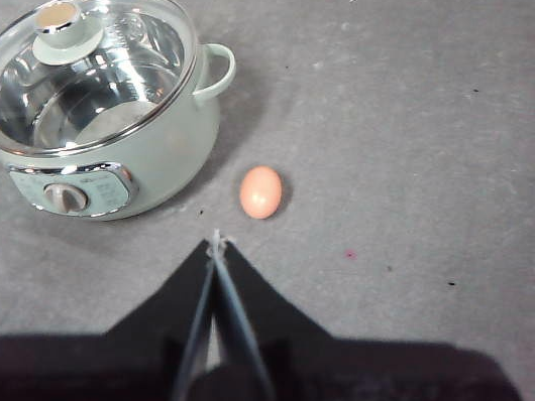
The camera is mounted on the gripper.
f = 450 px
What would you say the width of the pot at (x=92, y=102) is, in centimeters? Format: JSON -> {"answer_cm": 21.7}
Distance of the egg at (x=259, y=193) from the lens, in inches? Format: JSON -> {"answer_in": 17.7}
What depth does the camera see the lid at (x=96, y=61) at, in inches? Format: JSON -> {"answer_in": 20.3}
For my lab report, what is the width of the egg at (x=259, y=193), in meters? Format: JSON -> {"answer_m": 0.040}
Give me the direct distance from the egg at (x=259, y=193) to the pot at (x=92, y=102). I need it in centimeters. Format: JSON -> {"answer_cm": 23.5}
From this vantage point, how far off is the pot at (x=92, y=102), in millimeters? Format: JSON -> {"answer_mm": 540}
